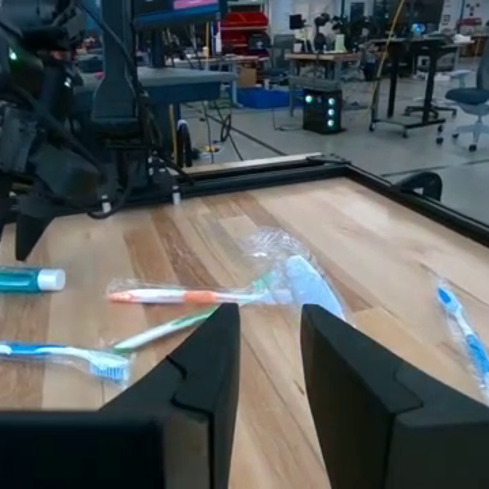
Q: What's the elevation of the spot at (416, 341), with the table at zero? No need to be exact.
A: 0 cm
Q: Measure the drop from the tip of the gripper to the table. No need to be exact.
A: 17 cm
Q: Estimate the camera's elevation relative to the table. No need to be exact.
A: 24 cm
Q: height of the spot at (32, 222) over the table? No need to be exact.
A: 6 cm
